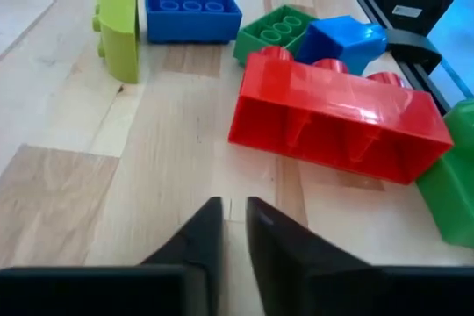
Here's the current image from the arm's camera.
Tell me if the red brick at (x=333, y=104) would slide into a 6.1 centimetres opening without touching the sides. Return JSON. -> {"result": true}
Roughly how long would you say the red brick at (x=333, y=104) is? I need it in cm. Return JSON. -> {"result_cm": 9.6}
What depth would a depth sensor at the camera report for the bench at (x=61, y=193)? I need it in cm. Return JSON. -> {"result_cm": 11.8}
